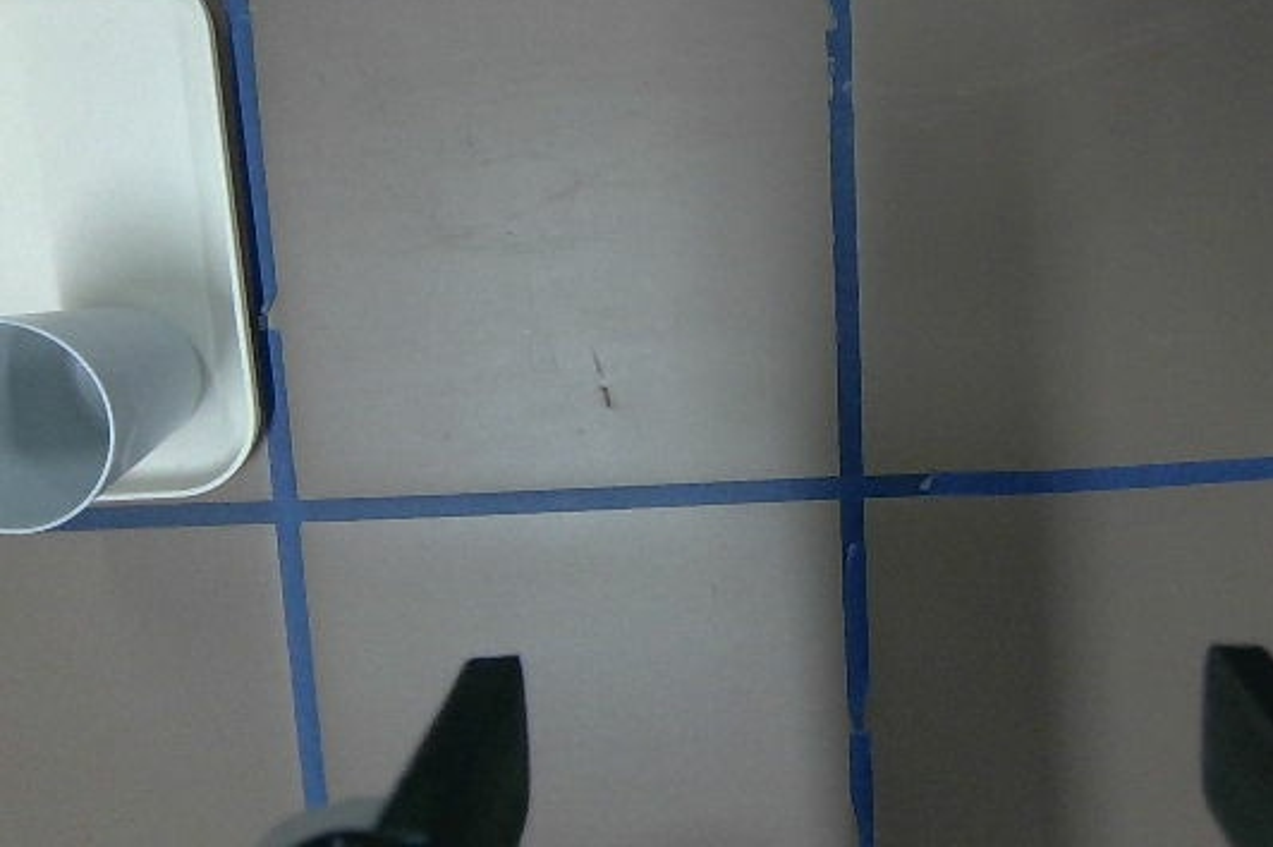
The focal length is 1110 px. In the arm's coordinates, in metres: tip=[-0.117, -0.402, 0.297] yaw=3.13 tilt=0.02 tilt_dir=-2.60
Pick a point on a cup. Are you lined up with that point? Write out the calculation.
Cup: at (99, 381)
Spot straight below the gripper: (793, 339)
Error right in the image ≈ -0.241 m
Error up in the image ≈ 0.004 m
Image right, in the arm's axes = (cos(yaw), sin(yaw)) = (cos(3.13), sin(3.13)) = (-1.000, 0.012)
Image up, in the arm's axes = (-sin(yaw), cos(yaw)) = (-0.012, -1.000)
Move = error right × image right + error up × image up = -0.241 × (-1.000, 0.012) + 0.004 × (-0.012, -1.000) = (0.241, -0.007) m
Goal = tip + move = (-0.117, -0.402) + (0.241, -0.007) = (0.124, -0.409) m
Length of the move = √(0.241² + (-0.007)²) = 0.241 m
Lined up (within 0.02 m)? 0.241 ≥ 0.02, so no
